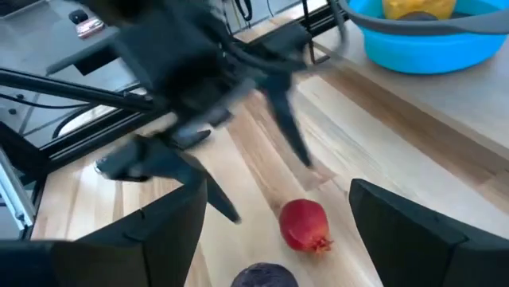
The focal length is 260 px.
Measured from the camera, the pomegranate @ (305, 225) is 0.220 metres away.
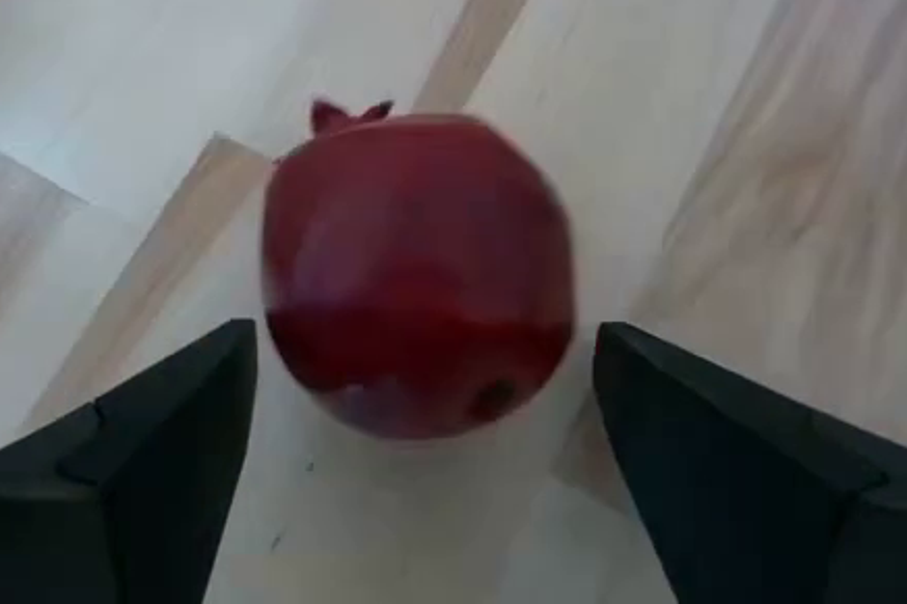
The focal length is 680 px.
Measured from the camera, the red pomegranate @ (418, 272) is 0.088 metres away.
